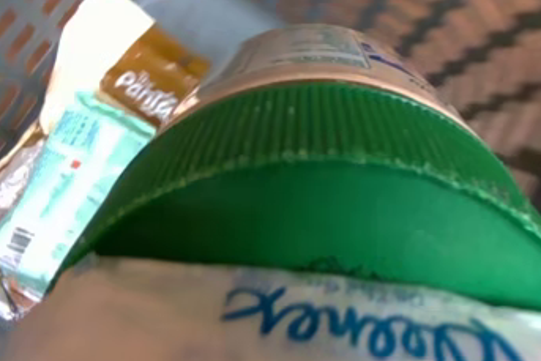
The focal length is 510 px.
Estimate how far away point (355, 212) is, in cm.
6.5
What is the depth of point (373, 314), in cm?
6.1
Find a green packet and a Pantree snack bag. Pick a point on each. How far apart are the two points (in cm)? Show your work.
Green packet: pixel (100, 136), depth: about 31.6 cm
Pantree snack bag: pixel (128, 73), depth: about 33.8 cm
Difference across the image: about 4.3 cm
Depth difference = 33.8 - 31.6 = 2.2 cm
Distance = sqrt(difference across the image^2 + depth difference^2) = sqrt(4.3^2 + 2.2^2) = 4.8 cm
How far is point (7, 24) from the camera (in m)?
0.279
